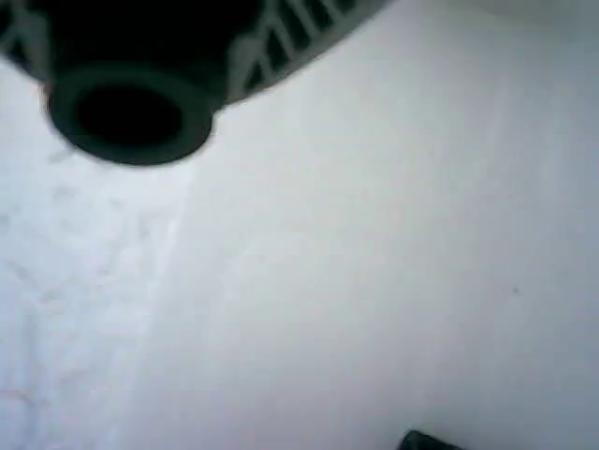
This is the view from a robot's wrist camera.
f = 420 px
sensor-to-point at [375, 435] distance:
26.5 centimetres
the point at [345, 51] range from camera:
24.2 centimetres
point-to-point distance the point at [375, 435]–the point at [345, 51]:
23.2 centimetres
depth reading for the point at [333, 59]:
24.2 centimetres
